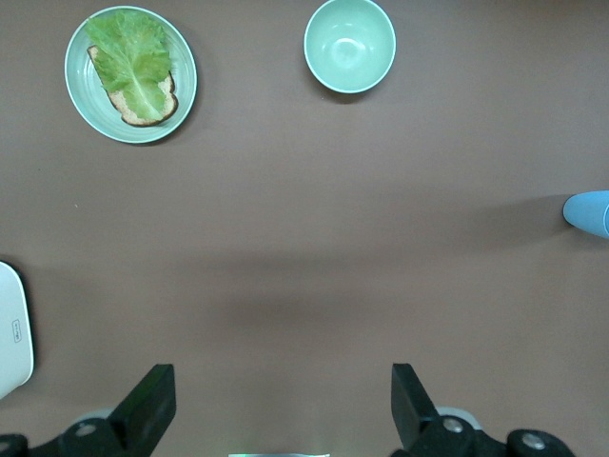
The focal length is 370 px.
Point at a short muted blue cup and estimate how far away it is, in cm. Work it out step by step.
Location: (584, 209)
Endpoints: (586, 192), (586, 231)
Size in pixels = 231 - 192 = 39 px
True size ~ 6.5 cm
Distance = focal length * true size / size in pixels = 370 * 6.5 / 39 = 61.7 cm
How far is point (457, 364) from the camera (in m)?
0.685
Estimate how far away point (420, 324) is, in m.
0.669
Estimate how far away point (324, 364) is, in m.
0.678
